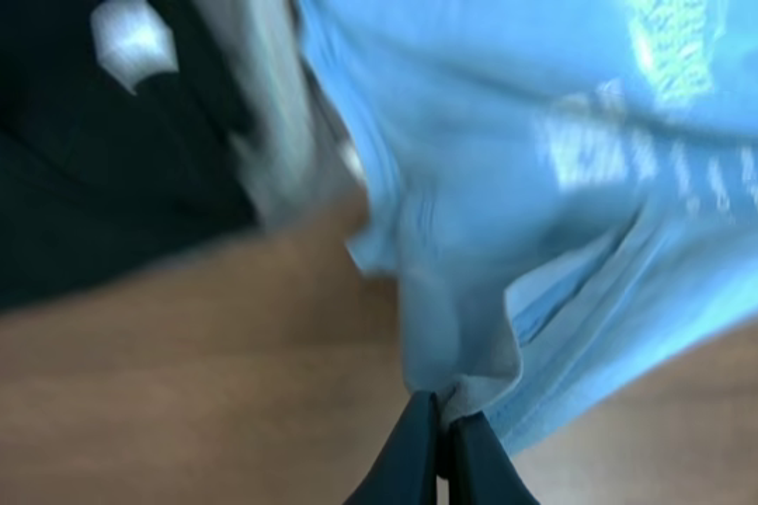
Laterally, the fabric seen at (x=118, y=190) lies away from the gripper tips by 0.186 meters left.
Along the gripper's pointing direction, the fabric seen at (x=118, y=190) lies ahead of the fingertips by 0.175 meters.
